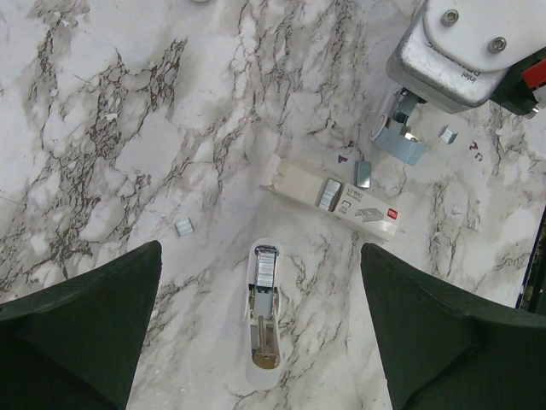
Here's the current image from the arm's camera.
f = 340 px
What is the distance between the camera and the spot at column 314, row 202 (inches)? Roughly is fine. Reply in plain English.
Maybe 11 in.
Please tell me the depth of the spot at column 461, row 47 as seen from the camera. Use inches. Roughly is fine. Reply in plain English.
Roughly 5 in.
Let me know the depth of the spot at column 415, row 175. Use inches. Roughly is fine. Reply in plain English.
I'd estimate 12 in.
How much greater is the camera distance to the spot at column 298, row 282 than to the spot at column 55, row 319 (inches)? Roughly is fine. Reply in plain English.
My estimate is 8 in.
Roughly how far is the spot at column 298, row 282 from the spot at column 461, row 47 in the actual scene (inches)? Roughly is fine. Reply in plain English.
That's roughly 8 in.
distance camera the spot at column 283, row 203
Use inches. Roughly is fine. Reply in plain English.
The depth is 11 in.
